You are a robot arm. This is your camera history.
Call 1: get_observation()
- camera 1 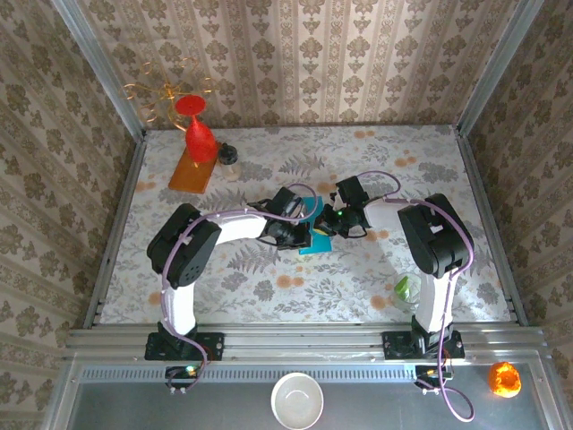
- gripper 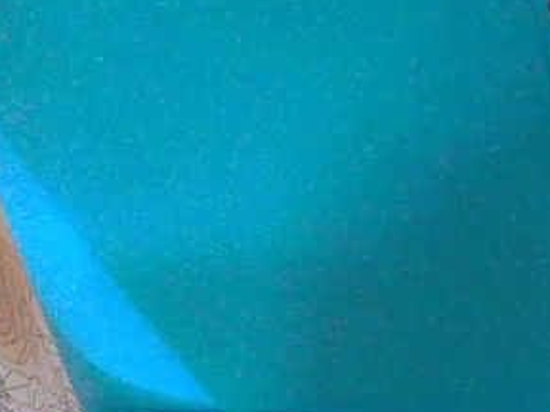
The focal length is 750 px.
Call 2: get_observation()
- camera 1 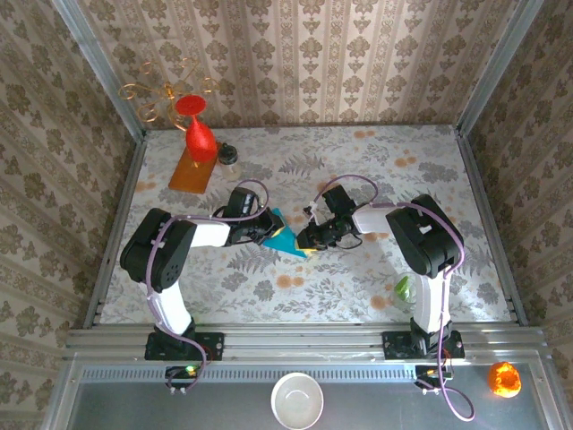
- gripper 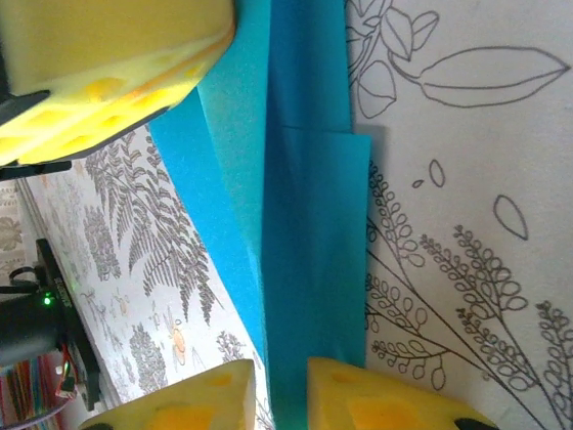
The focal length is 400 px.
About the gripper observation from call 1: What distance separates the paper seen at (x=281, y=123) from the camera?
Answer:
The depth is 78 millimetres.
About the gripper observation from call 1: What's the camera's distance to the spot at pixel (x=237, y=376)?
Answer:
Approximately 97 millimetres.
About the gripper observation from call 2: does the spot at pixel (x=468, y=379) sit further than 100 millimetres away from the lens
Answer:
no
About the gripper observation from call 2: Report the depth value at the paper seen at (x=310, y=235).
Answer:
The depth is 86 millimetres.
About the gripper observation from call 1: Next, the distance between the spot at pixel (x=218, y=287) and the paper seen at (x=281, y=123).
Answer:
Just about 26 millimetres.
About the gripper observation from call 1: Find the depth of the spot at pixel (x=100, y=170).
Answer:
About 107 millimetres.
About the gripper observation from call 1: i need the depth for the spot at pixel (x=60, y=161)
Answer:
That's 114 millimetres.
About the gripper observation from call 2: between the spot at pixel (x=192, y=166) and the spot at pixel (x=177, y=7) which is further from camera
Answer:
The spot at pixel (x=192, y=166) is further away.
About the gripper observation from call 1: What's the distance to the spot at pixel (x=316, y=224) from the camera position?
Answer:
Somewhere near 78 millimetres.
